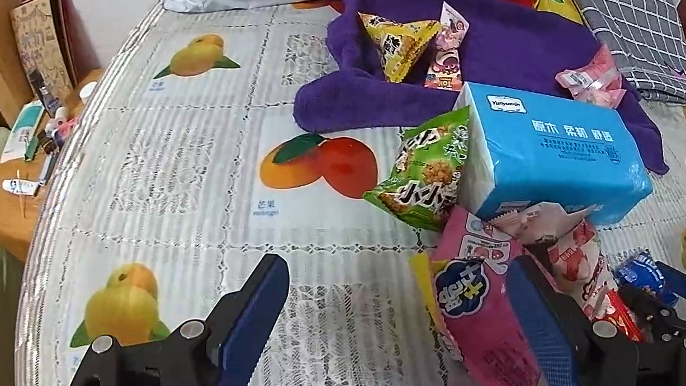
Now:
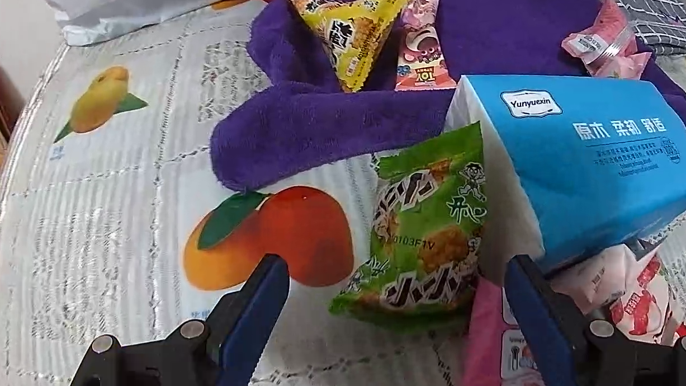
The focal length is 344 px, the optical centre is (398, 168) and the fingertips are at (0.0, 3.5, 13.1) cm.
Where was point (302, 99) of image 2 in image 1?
[362, 81]
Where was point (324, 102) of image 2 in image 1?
[376, 85]
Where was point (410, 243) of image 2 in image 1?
[419, 164]
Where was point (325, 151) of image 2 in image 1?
[371, 118]
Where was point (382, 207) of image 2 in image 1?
[403, 150]
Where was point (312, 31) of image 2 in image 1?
[372, 39]
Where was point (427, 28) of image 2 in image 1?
[452, 50]
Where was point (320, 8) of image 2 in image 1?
[379, 24]
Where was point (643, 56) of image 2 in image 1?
[618, 92]
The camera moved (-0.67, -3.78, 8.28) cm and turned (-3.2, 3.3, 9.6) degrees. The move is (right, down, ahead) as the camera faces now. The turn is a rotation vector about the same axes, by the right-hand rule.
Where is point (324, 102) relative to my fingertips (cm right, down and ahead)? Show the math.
Match in image 1: (376, 85)
Lens distortion: small
Corrected for the turn = (376, 85) rotated by (3.2, -3.3, -9.6) degrees = (340, 70)
Parallax in y = 70 - 102 = -32 px
Pixels from centre = 70 - 168 = -98 px
Depth = (focal length * move down - pixels from centre * move ahead) / parallax = (344 * (-3.78) - (-98) * 8.28) / (-32) = (-1300.32 - (-811.44)) / (-32) = -488.88 / (-32) = 15.3 cm
Right of the camera = (x - centre x) * depth / focal length = (324 - 398) * 15.3 / 344 = -3.3 cm
Down from the camera = (y - centre y) * depth / focal length = (102 - 168) * 15.3 / 344 = -2.9 cm
Offset = (right, down, depth) - fingertips = (-3.3, -2.9, 15.3) - (0.0, 3.5, 13.1) = (-3.3, -6.4, 2.2) cm
Is that point where the fingertips would close? no
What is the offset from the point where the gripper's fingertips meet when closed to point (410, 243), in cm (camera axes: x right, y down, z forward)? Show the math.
Match in image 1: (419, 164)
Lens distortion: small
Corrected for the turn = (419, 164) rotated by (3.2, -3.3, -9.6) degrees = (397, 143)
Parallax in y = 143 - 243 = -100 px
Pixels from centre = 143 - 168 = -25 px
Depth = (focal length * move down - pixels from centre * move ahead) / parallax = (344 * (-3.78) - (-25) * 8.28) / (-100) = (-1300.32 - (-207)) / (-100) = -1093.32 / (-100) = 10.9 cm
Right of the camera = (x - centre x) * depth / focal length = (410 - 398) * 10.9 / 344 = 0.4 cm
Down from the camera = (y - centre y) * depth / focal length = (243 - 168) * 10.9 / 344 = 2.4 cm
Offset = (right, down, depth) - fingertips = (0.4, 2.4, 10.9) - (0.0, 3.5, 13.1) = (0.4, -1.1, -2.2) cm
Is that point where the fingertips would close? maybe
